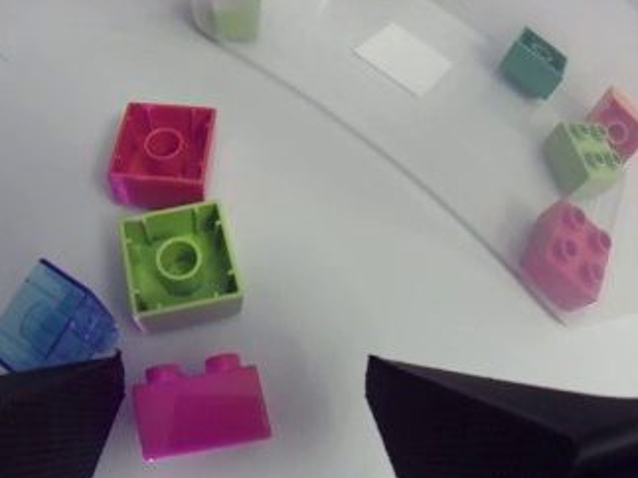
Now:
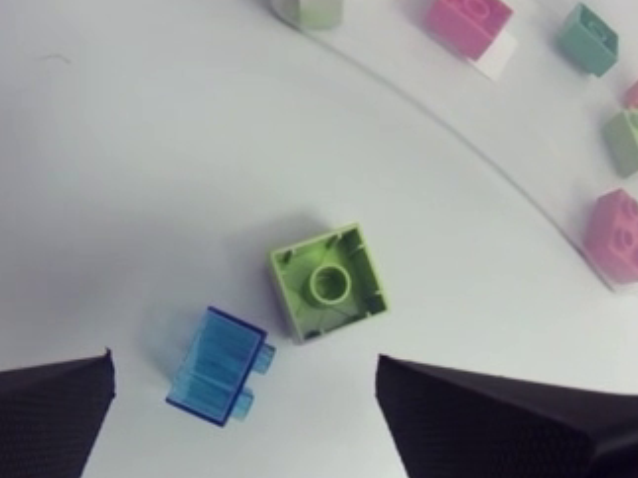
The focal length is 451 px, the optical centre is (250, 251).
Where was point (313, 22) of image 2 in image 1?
[228, 33]
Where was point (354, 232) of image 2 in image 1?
[214, 208]
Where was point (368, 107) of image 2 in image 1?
[271, 111]
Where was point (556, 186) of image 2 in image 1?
[485, 201]
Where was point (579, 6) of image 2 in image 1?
[522, 29]
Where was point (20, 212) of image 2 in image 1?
out of view
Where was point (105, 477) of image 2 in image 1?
out of view
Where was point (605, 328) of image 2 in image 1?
[550, 363]
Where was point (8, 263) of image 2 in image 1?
out of view
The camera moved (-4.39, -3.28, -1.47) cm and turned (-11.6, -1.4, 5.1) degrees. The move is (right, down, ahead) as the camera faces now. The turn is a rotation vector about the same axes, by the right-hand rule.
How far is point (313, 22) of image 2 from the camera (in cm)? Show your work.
Match in image 1: (228, 33)
Lens distortion: too large to triangulate
Depth by eye ≈ 18.0 cm
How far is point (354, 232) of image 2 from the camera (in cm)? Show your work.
Match in image 1: (214, 208)
Lens distortion: small
With the camera's turn undone = (214, 208) rotated by (11.6, 1.4, -5.1) degrees = (216, 116)
Parallax in x = 216 - 354 = -138 px
Pixels from centre = 216 - 250 = -34 px
Depth = (focal length · move right - pixels from centre · move ahead) / parallax = (451 · (-4.39) - (-34) · (-1.47)) / (-138) = (-1979.89 - 49.98) / (-138) = -2029.87 / (-138) = 14.7 cm
